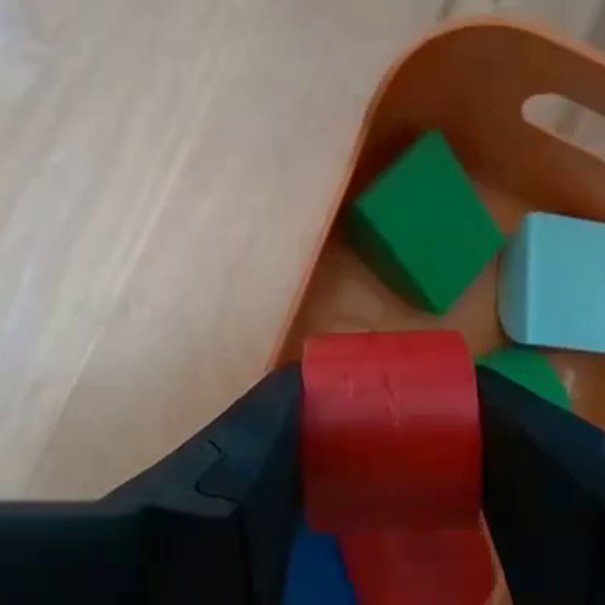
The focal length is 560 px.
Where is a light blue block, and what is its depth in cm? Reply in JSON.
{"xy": [562, 281], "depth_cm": 15.0}
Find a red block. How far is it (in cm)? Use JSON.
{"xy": [390, 428], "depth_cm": 9.4}
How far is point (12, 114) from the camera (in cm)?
14.9
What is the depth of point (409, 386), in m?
0.096
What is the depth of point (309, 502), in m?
0.097
